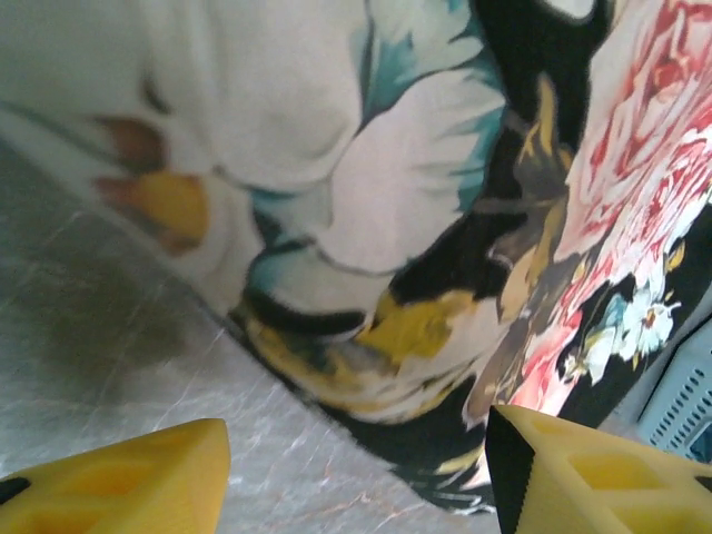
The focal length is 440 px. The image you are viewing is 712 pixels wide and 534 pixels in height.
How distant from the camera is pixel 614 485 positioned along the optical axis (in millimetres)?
65

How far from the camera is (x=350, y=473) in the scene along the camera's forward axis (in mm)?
174

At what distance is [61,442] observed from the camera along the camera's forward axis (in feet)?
0.31

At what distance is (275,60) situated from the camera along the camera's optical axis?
0.240ft

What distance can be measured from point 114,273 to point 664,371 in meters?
0.48

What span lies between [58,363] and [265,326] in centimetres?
4.1

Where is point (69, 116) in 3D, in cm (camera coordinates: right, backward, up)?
(-4.1, -6.4, 2.2)

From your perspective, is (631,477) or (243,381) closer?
(631,477)

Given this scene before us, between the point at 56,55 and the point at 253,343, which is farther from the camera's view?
the point at 253,343

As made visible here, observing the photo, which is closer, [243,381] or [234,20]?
[234,20]

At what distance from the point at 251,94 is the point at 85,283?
0.146ft

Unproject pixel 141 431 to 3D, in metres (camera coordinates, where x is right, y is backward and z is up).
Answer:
(-0.050, -0.104, -0.039)

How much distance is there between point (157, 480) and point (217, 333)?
3.8 centimetres

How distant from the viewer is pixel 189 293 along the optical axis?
90 millimetres

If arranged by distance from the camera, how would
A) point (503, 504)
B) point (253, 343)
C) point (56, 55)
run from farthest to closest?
point (253, 343), point (503, 504), point (56, 55)

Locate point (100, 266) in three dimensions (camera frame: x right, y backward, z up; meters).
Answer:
(-0.044, -0.077, 0.000)

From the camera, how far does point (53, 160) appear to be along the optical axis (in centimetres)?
6.5

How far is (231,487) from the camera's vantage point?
13.6 cm

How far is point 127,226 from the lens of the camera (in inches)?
3.00

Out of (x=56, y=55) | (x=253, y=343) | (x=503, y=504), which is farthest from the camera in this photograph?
(x=253, y=343)

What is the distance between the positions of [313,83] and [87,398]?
0.257 ft

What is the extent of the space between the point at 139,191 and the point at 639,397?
1.590 ft

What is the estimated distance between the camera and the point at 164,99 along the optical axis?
0.07 metres
